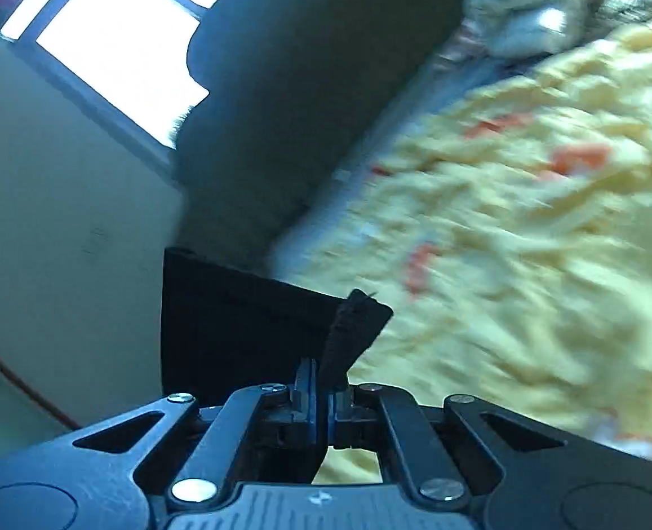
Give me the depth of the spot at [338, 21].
138.1 centimeters
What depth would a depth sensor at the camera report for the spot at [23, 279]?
137.2 centimeters
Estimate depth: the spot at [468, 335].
28.8 centimeters
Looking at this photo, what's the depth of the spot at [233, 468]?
6.2 centimeters
